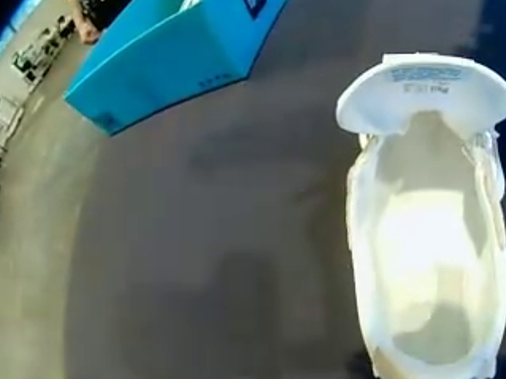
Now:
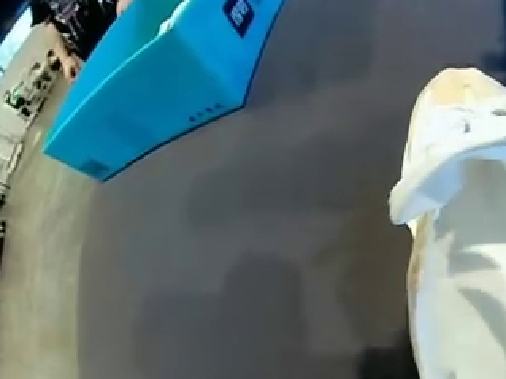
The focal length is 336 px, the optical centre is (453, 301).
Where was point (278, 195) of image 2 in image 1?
[268, 151]
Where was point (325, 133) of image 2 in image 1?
[314, 104]
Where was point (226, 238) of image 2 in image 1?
[218, 185]
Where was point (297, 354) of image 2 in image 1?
[265, 281]
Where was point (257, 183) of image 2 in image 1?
[252, 141]
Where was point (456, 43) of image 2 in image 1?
[433, 36]
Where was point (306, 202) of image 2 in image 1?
[291, 157]
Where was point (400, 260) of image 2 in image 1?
hidden
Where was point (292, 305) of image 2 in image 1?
[267, 240]
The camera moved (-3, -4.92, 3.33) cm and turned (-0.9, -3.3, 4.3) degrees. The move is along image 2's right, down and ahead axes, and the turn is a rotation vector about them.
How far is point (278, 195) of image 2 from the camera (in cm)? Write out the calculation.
Same point in image 1: (268, 151)
Lens distortion: too large to triangulate
Estimated depth ≈ 24.7 cm
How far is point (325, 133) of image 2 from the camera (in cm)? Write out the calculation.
Same point in image 1: (314, 104)
Lens distortion: too large to triangulate
Estimated depth ≈ 25.3 cm
